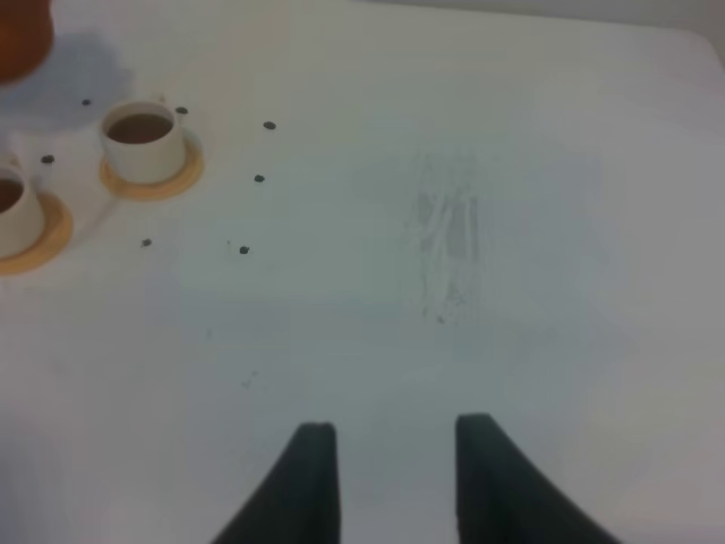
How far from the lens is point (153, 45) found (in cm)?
57.2

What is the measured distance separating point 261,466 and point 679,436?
0.720ft

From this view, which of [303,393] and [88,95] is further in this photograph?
[88,95]

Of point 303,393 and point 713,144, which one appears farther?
point 713,144

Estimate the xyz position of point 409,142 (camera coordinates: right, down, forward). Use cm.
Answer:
(3.7, -10.0, 50.9)

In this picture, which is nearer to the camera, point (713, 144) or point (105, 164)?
point (105, 164)

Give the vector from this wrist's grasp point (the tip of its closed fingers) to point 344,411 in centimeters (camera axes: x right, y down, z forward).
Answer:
(-1.3, 4.2, 24.5)

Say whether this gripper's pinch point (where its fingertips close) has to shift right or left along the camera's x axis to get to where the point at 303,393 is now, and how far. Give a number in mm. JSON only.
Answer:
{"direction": "left", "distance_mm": 36}

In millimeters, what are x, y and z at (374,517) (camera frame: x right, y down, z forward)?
(7, 116, 330)

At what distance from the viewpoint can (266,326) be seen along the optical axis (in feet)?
1.305

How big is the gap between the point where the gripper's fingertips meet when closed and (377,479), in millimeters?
233

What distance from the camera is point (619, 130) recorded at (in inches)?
20.76

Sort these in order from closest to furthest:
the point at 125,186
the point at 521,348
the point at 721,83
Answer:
1. the point at 521,348
2. the point at 125,186
3. the point at 721,83

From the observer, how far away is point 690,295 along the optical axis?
427 millimetres

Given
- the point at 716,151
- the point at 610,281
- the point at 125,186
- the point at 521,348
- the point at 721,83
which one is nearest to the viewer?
the point at 521,348

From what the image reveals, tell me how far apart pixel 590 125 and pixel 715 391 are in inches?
9.18

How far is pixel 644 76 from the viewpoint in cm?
57.4

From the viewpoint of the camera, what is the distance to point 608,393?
0.379m

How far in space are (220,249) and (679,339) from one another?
0.283 meters

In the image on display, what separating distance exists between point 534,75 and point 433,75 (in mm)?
84

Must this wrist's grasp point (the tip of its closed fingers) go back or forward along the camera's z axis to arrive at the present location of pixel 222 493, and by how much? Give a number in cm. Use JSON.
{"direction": "forward", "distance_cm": 21.5}

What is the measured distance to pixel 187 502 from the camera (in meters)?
0.331

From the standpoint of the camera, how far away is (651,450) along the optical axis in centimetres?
35.9

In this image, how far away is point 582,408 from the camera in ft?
1.223

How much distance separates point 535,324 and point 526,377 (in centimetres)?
3.8

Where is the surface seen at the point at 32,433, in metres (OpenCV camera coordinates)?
(-0.166, 0.080, 0.350)

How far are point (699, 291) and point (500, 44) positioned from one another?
283 millimetres
